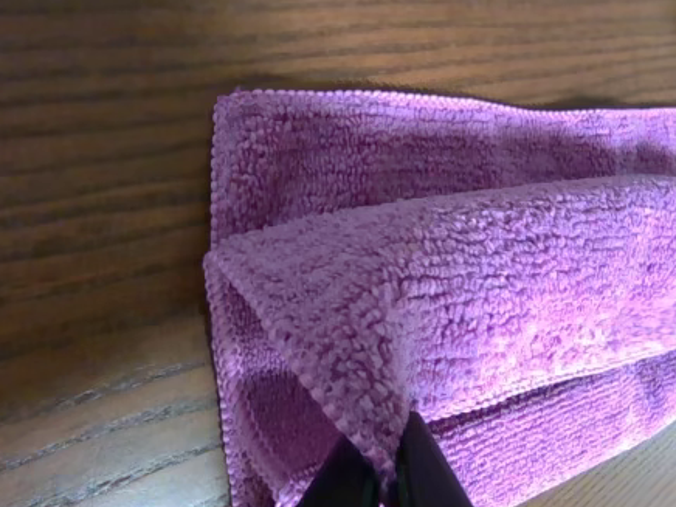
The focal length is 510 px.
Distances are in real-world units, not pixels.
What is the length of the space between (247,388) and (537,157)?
0.121 meters

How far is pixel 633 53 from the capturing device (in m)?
0.204

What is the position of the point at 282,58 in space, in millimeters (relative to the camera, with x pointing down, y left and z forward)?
(-51, 14, 132)

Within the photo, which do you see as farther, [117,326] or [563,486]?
[563,486]

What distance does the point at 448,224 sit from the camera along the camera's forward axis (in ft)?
0.363

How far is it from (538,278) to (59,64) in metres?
0.119

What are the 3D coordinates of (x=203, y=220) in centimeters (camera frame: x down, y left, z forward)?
(-0.8, 3.2, 12.4)

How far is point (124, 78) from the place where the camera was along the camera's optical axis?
11.6 centimetres

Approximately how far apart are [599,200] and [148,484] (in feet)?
0.456

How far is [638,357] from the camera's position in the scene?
17.1 centimetres

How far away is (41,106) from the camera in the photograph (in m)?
0.108

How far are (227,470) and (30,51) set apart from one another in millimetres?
103

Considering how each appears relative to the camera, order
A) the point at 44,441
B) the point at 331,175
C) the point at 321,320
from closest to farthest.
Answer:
the point at 321,320 → the point at 44,441 → the point at 331,175

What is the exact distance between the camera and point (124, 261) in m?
0.116

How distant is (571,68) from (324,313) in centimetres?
15.5

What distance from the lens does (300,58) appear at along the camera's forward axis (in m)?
0.134

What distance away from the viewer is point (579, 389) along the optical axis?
0.514 feet

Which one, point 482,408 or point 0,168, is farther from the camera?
point 482,408

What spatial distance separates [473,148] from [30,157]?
4.56 inches

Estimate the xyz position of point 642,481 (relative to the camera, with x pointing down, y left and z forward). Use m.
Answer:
(0.102, -0.137, 0.212)

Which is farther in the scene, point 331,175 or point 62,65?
point 331,175

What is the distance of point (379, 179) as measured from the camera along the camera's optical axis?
5.48 inches

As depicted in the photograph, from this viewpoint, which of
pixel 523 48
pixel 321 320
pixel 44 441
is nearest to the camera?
pixel 321 320
